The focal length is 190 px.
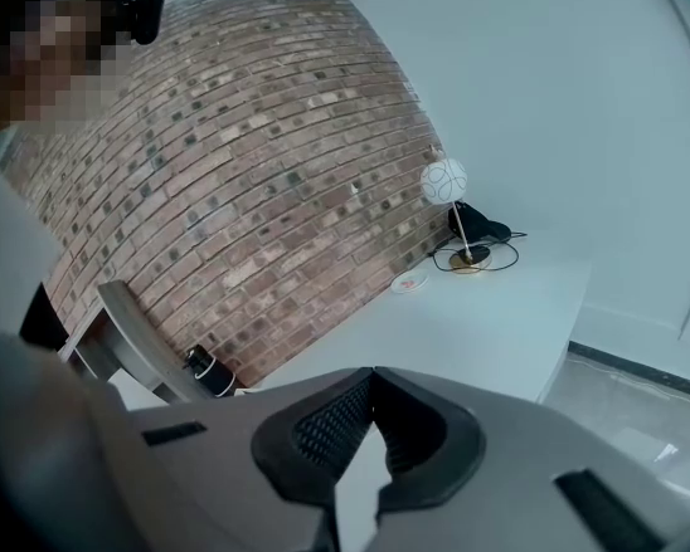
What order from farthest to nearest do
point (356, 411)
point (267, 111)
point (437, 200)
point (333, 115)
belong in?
point (333, 115) → point (267, 111) → point (437, 200) → point (356, 411)

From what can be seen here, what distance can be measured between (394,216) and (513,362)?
2.054 feet

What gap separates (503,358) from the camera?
0.268 meters

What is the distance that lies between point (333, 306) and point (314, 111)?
0.711m

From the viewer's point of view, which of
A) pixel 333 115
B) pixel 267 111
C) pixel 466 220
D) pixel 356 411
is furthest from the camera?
pixel 466 220

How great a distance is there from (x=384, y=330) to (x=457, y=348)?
0.752 ft

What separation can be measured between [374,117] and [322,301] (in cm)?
74.7

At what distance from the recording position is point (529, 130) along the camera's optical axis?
37.9 cm

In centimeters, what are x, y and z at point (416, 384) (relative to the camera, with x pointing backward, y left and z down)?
(-7.6, -3.1, 5.0)

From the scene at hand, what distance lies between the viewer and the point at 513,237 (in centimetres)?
55.2

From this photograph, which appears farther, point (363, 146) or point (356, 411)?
point (363, 146)

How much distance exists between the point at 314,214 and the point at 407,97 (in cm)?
71.2

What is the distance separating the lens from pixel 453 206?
564mm

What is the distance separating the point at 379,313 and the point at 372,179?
49.6 cm

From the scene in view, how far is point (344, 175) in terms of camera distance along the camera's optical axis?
635 millimetres

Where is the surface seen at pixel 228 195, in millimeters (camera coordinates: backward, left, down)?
(-534, 366, -245)

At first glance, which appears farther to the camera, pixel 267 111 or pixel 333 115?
pixel 333 115

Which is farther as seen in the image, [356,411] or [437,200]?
[437,200]

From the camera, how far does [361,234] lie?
27.17 inches

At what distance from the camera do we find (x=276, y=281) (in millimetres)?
622

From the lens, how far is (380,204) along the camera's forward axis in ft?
2.279

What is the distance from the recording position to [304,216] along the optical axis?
0.618m

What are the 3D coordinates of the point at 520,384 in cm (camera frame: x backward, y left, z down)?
(-21.2, -28.3, 18.5)
